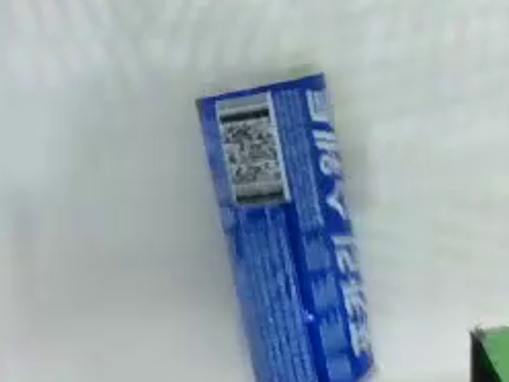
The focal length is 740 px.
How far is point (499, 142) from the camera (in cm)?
32.5
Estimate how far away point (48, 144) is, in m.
0.313
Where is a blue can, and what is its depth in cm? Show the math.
Pixel: (269, 136)
Edges: (230, 253), (351, 230)
Size in the image = sqrt((351 - 230)^2 + (253 - 230)^2) = 123 px
Actual size: about 5.1 cm
Depth = focal length * actual size / size in the image = 740 * 5.1 / 123 = 30.7 cm
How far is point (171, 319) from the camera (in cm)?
32.8
